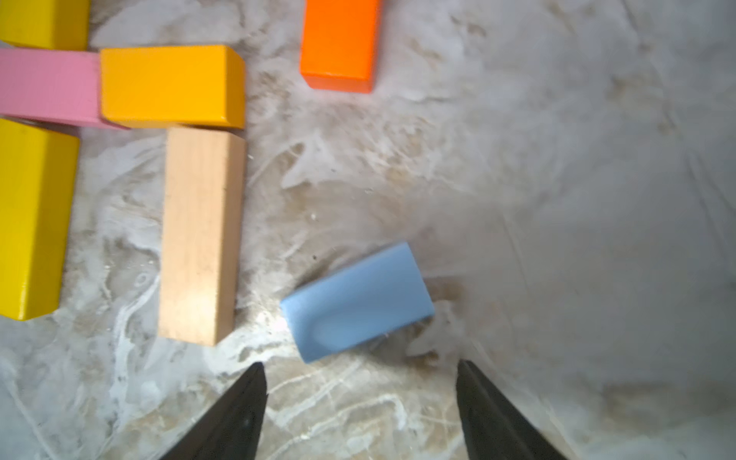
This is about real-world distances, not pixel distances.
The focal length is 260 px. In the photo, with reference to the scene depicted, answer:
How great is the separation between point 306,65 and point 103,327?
16.7cm

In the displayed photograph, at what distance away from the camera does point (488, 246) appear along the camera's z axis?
112 mm

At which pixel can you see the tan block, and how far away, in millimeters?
(200, 235), 114 millimeters

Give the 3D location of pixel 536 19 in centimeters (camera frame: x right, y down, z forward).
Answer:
(7.1, -7.9, 10.4)

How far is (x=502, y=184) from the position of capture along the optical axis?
11.0 cm

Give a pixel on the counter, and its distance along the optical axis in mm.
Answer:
(536, 159), 108 mm

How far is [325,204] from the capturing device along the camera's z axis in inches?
4.74

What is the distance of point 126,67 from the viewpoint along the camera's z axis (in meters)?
0.112

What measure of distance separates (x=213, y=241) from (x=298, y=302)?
0.045 metres

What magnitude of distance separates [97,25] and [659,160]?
262mm

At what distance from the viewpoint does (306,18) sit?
102 mm

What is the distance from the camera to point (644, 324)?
107 millimetres

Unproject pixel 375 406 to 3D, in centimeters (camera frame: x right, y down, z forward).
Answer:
(0.6, 7.9, 12.4)

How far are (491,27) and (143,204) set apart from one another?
0.180 meters

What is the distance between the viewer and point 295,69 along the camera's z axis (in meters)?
0.118

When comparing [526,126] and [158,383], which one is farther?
[158,383]

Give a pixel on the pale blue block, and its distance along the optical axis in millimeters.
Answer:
[357, 297], 107 millimeters

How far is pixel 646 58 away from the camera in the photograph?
10.0 centimetres

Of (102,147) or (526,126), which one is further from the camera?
(102,147)
